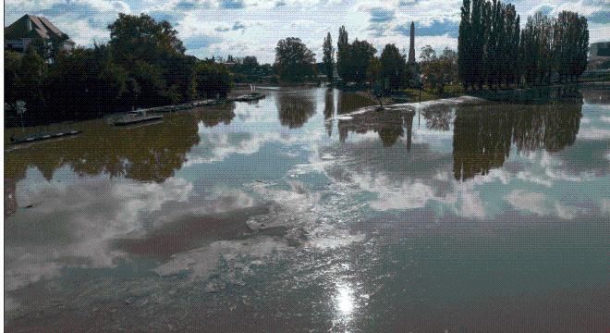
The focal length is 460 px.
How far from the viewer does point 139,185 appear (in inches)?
738

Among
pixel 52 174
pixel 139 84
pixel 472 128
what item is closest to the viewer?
pixel 52 174

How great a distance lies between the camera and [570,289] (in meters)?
9.88

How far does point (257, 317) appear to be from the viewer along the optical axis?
9016 millimetres

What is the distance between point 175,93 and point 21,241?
43.4 m

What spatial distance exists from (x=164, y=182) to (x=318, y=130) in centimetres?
1596

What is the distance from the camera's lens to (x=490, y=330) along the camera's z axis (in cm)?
851

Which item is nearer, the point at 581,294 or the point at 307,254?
the point at 581,294

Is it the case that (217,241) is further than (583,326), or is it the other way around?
(217,241)

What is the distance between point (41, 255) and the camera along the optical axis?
1209 cm

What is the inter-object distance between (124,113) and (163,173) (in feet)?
83.2

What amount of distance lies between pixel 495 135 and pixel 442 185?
14.7 metres

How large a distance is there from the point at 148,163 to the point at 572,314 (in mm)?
19351

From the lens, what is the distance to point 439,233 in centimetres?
1277

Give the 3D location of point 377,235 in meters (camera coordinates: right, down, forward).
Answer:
(2.00, 1.90, 12.75)

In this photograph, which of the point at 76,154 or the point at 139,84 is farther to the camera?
the point at 139,84

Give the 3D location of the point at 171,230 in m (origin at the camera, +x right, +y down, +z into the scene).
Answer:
(-3.88, 1.86, 13.42)

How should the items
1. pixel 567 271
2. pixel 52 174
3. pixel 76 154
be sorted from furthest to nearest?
1. pixel 76 154
2. pixel 52 174
3. pixel 567 271

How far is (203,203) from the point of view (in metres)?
15.9

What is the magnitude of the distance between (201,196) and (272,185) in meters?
2.79

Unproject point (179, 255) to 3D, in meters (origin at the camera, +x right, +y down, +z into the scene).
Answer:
(-3.18, 2.27, 11.75)

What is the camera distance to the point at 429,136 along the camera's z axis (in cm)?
2978

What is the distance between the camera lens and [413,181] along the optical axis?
1808 cm
